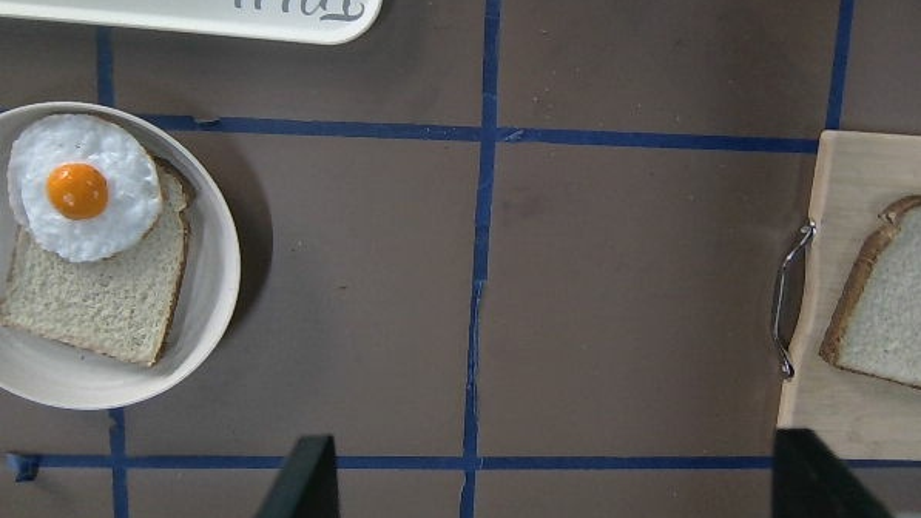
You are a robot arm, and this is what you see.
Operator: What would it take, sideways and vertically, for the arm to point at the fried egg? Use inches.
Robot: Needs 10.3 inches left and 1.3 inches up to point at the fried egg.
Operator: how far is the fried egg in front of gripper along the direction its pointing
Use inches.
Robot: About 10.7 inches.
Operator: Which way is the bread crust at pixel (897, 211), left or right of the gripper jaws?
Robot: Should be right.
Operator: Is the plate at pixel (42, 370) left or right of the gripper, and by how much? Use inches.
Robot: Around 12.2 inches left.
Operator: The bread crust at pixel (897, 211): how far above or below the gripper axis, as the wrist camera sees it? Use inches.
Robot: Looks like 0.5 inches up.
